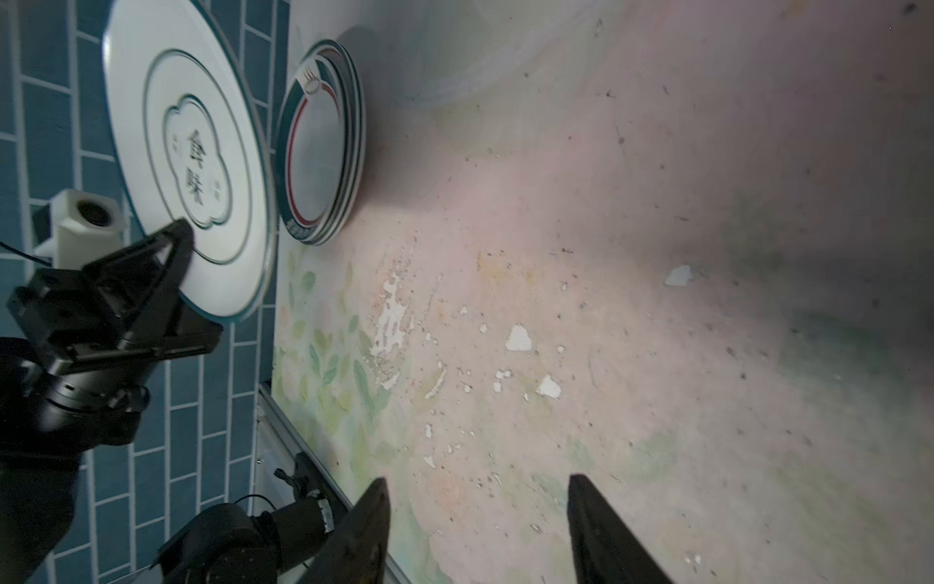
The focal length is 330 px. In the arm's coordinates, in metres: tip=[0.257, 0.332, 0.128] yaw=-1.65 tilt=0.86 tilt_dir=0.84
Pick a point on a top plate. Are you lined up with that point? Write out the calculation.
Top plate: pixel (189, 144)
Going straight down, the gripper lands at: (616, 405)
Gap right in the picture ≈ -0.204 m
Gap up in the picture ≈ 0.143 m
Picture right, in the arm's axes = (cos(yaw), sin(yaw)) = (cos(-1.65), sin(-1.65)) = (-0.079, -0.997)
Picture up, in the arm's axes = (-sin(yaw), cos(yaw)) = (0.997, -0.079)
Move = gap right * picture right + gap up * picture up = -0.204 * (-0.079, -0.997) + 0.143 * (0.997, -0.079) = (0.159, 0.192) m
Target = tip + move = (0.257, 0.332) + (0.159, 0.192) = (0.416, 0.524) m
Distance to move = sqrt(0.159^2 + 0.192^2) = 0.249 m
Lined up (within 0.02 m)? 0.249 >= 0.02, so no
